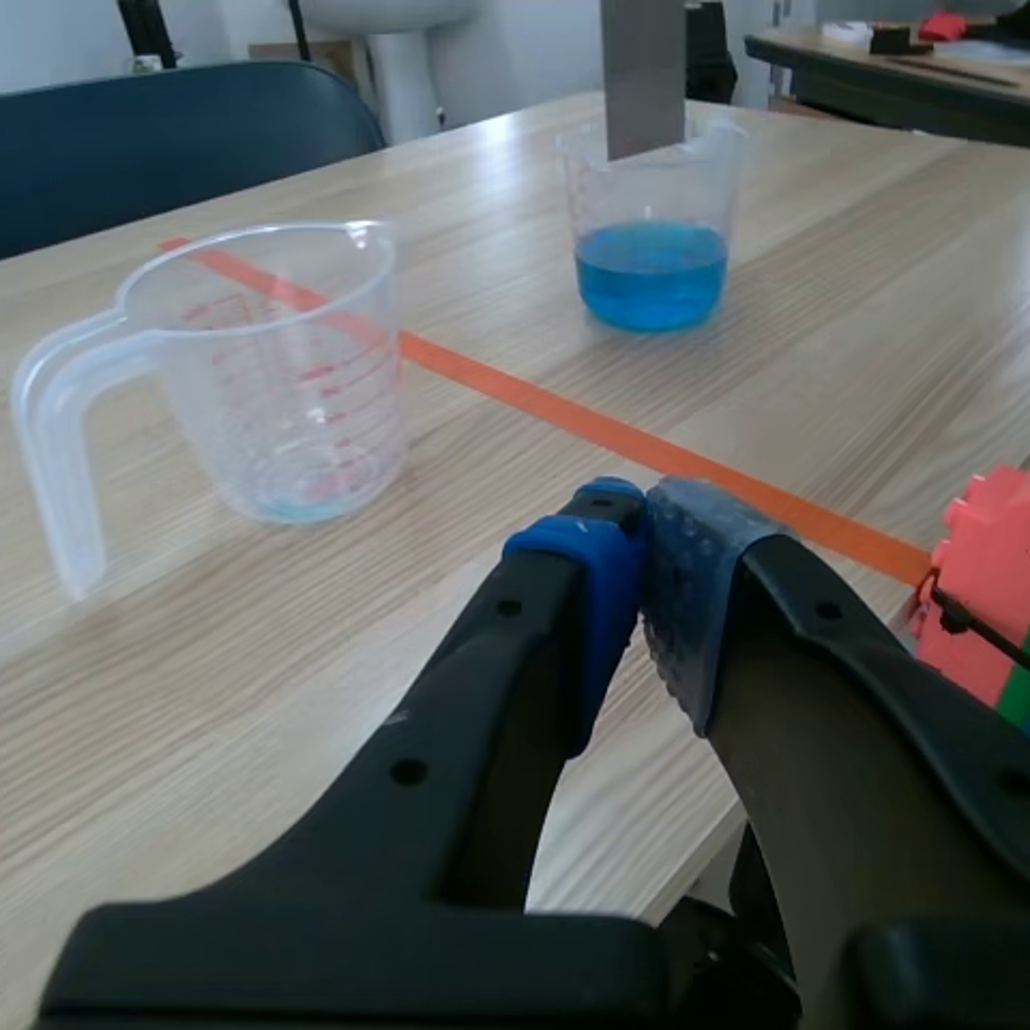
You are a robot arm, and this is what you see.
<question>The blue solution — how wide is it in reality, in centimetres? Round it. Number only.</question>
<answer>7</answer>
<question>The blue solution or the measuring cup at (262, 327): which one is nearer the camera?</question>
<answer>measuring cup</answer>
<question>Measure how far the measuring cup at (262, 327) and the blue solution at (653, 277) are from each other. I need it in centimetres. Round it. Number only.</question>
<answer>21</answer>
